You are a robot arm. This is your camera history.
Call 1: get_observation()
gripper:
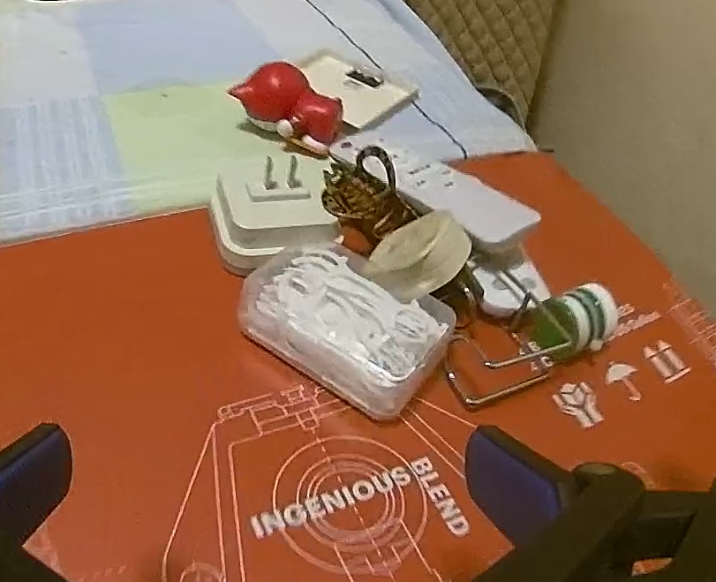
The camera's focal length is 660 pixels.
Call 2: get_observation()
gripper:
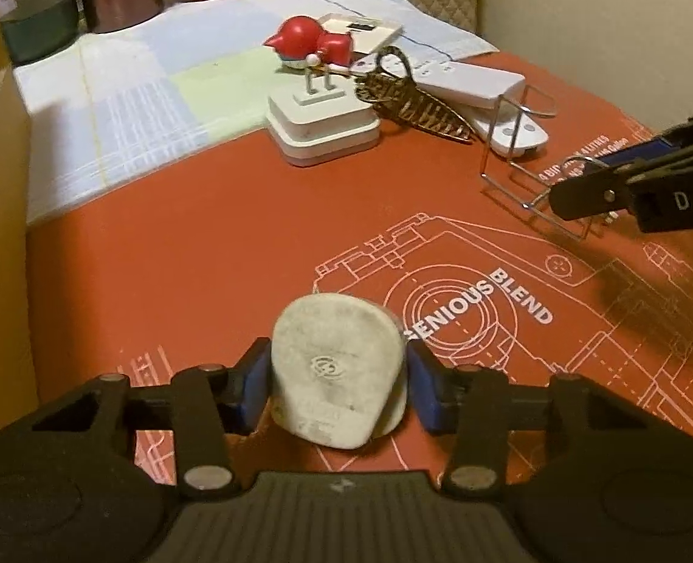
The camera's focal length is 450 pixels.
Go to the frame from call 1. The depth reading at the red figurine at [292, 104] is 399 millimeters.
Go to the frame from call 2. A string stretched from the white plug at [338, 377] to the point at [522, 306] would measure 106 millimeters.
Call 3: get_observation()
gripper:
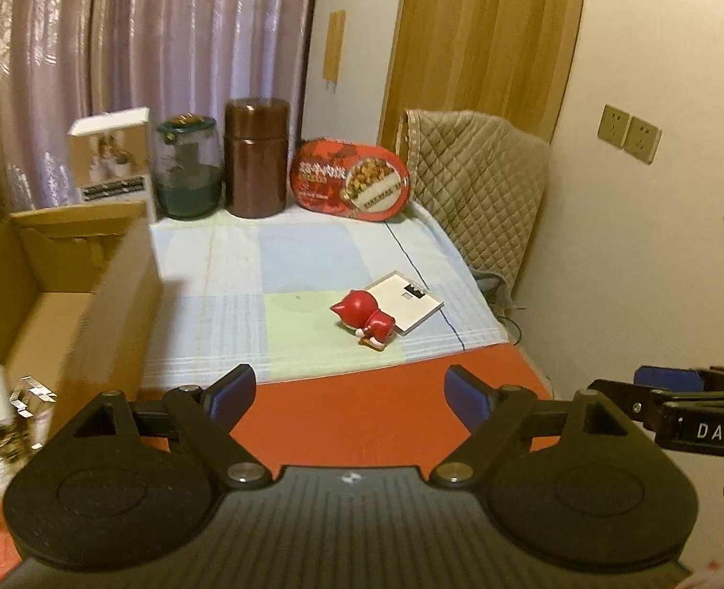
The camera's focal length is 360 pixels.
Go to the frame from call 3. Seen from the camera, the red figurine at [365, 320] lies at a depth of 391 millimeters.
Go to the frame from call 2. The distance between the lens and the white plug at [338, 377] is 137 millimeters.
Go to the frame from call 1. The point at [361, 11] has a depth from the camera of 594 millimeters.
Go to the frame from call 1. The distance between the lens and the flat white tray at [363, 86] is 488 millimeters.
